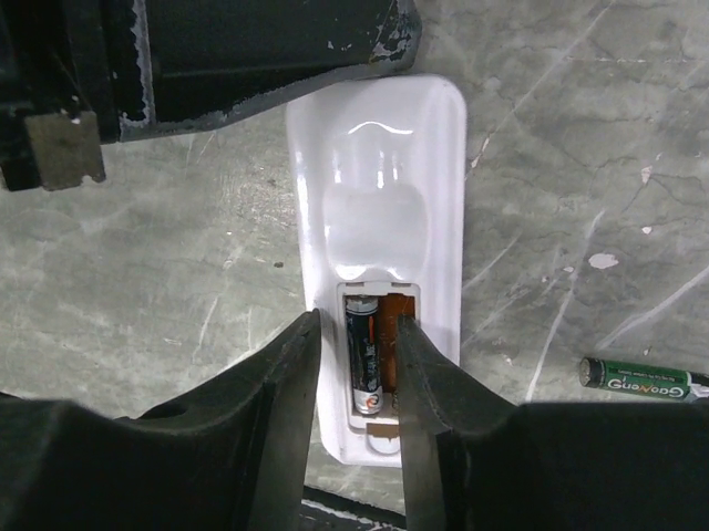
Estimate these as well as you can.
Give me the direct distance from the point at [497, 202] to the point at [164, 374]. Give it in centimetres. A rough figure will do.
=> 14
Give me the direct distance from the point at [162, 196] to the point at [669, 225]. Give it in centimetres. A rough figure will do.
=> 16
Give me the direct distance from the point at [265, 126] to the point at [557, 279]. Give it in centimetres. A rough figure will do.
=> 10
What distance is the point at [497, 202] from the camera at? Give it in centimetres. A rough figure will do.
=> 15
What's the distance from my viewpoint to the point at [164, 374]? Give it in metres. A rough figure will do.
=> 0.19
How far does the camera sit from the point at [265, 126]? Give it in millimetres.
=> 148
